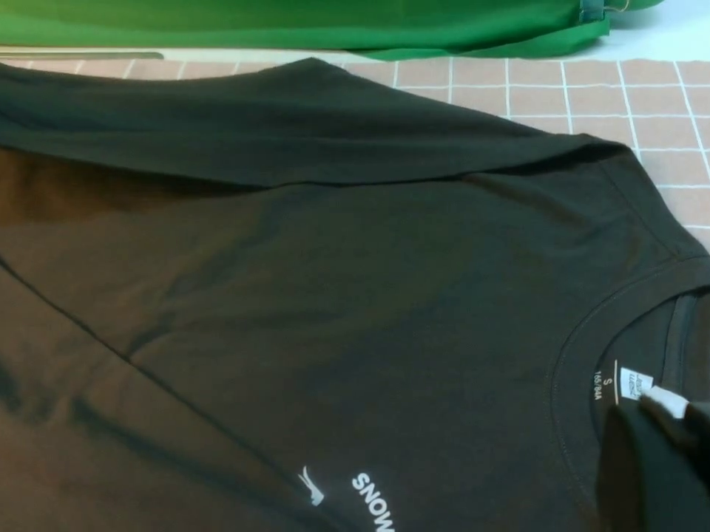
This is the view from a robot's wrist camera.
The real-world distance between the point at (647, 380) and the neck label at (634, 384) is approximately 0.8 centimetres.
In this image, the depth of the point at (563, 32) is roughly 57.3 centimetres.
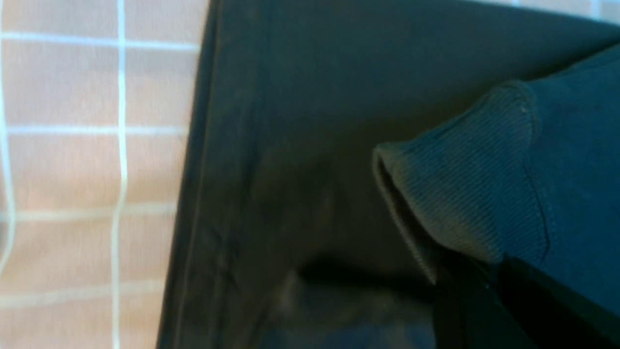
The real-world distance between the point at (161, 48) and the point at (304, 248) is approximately 11.1 centimetres.
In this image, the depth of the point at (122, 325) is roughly 20.1 centimetres.
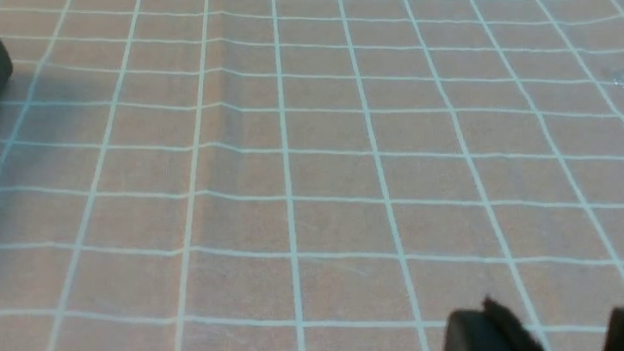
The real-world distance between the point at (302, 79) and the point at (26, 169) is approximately 17.2 centimetres.
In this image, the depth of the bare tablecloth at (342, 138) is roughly 42.1 centimetres.
